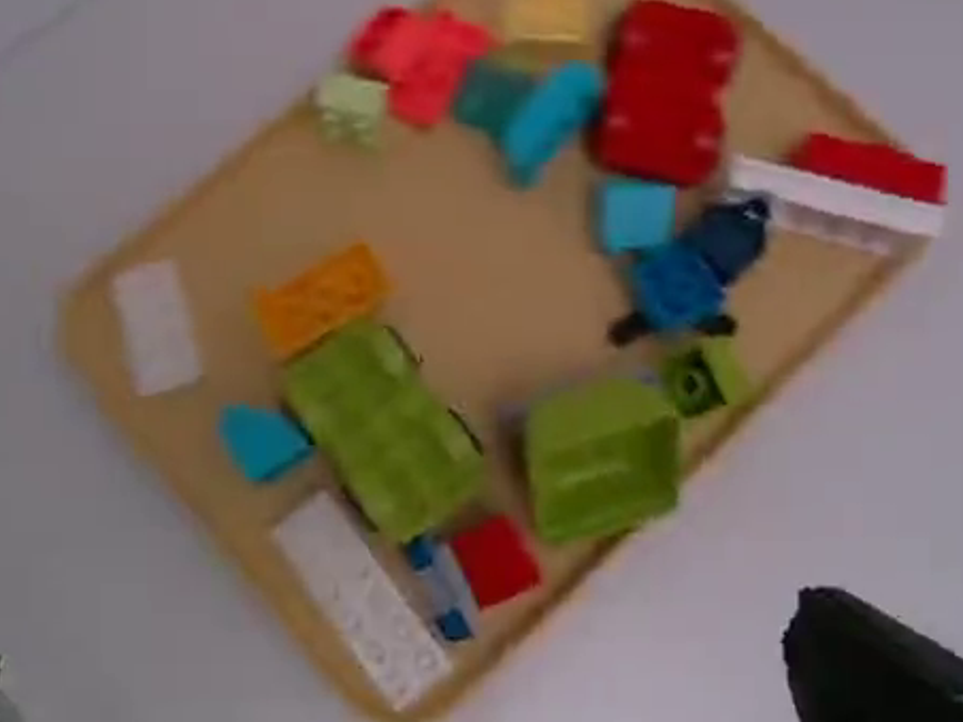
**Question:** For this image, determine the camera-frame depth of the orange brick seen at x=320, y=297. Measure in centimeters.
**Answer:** Approx. 39.1 cm.

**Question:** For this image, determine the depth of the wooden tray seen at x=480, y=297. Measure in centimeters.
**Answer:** Approx. 41.1 cm.

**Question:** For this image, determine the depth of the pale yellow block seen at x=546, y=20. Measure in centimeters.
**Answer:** Approx. 43.0 cm.

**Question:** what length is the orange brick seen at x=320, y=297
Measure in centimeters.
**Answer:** Approx. 6.4 cm.

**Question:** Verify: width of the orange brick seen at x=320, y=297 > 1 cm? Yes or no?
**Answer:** Yes.

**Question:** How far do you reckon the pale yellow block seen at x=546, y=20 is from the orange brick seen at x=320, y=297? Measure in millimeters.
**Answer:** Approx. 189 mm.

